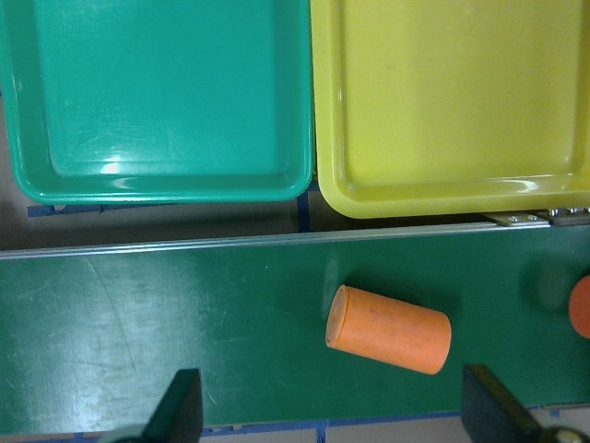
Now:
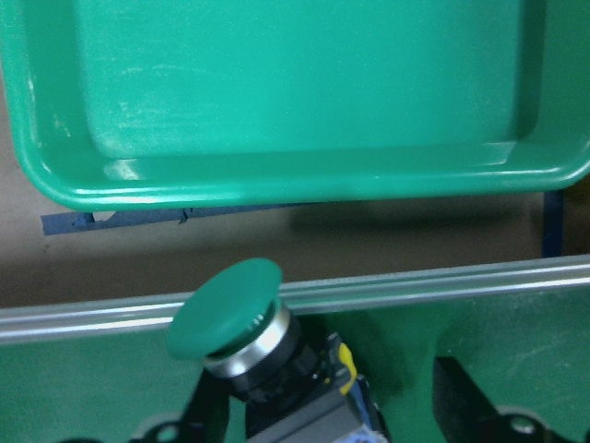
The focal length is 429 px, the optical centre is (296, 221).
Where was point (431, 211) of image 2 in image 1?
[235, 210]
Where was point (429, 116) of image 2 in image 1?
[229, 160]
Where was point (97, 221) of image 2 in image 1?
[56, 210]
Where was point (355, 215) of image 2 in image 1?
[194, 211]
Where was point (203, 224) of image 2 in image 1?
[112, 213]
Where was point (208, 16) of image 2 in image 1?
[112, 106]
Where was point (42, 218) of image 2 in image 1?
[27, 207]
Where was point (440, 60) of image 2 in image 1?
[233, 131]
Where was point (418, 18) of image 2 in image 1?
[220, 110]
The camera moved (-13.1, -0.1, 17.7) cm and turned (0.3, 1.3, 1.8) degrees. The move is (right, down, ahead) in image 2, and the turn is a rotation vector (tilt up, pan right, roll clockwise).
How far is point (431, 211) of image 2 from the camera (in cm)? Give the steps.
Match in image 1: (235, 210)
Lens distortion: small
With the camera's turn undone = (235, 210) rotated by (-0.3, -1.3, -1.8) degrees = (225, 214)
Disparity in x = 225 − 431 = -206 px
Pixels from centre = 225 − 296 = -71 px
Depth = (focal length × move right − pixels from centre × move ahead) / disparity = (429 × (-13.1) − (-71) × 17.7) / (-206) = (-5619.9 − (-1256.7)) / (-206) = -4363.2 / (-206) = 21.2 cm
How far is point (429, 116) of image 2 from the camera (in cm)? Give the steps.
Match in image 1: (229, 160)
Lens distortion: small
With the camera's turn undone = (229, 160) rotated by (-0.3, -1.3, -1.8) degrees = (217, 164)
Disparity in x = 217 − 429 = -212 px
Pixels from centre = 217 − 296 = -79 px
Depth = (focal length × move right − pixels from centre × move ahead) / disparity = (429 × (-13.1) − (-79) × 17.7) / (-212) = (-5619.9 − (-1398.3)) / (-212) = -4221.6 / (-212) = 19.9 cm
